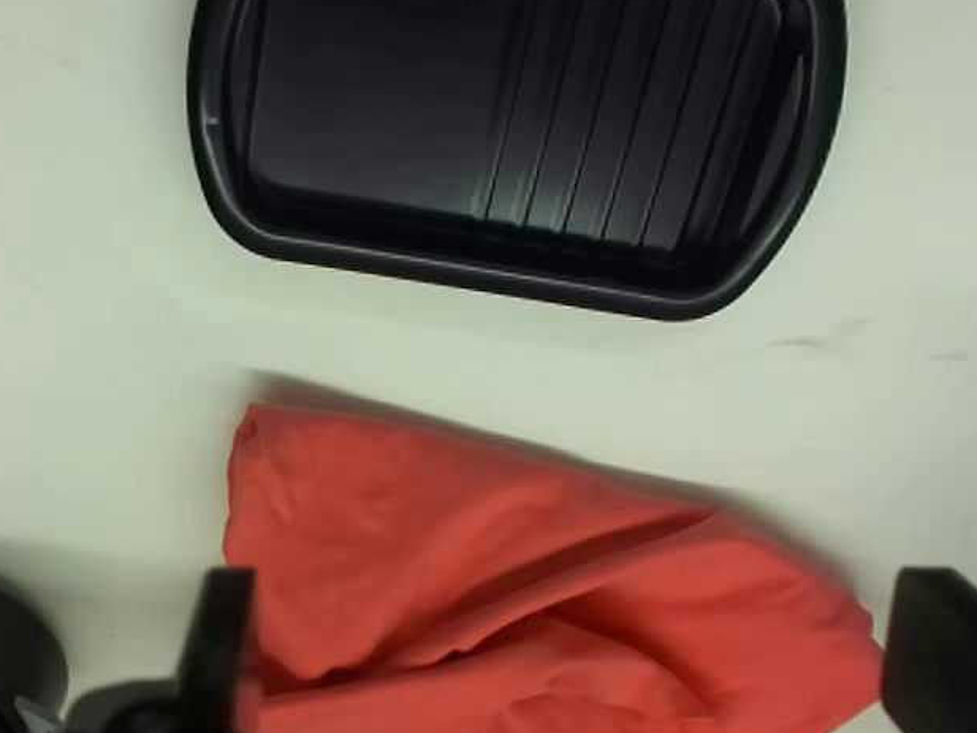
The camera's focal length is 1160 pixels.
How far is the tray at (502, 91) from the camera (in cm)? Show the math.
Physical span: about 25.9 cm
Edges: (188, 41), (829, 143)
Span in the image = sqrt((829 - 188)^2 + (143 - 41)^2) = 649 px
Distance from the camera = focal length * physical span / span in the image = 1160 * 25.9 / 649 = 46.3 cm
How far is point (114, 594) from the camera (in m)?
0.616
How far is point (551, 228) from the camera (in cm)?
50.4
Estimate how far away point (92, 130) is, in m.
0.497
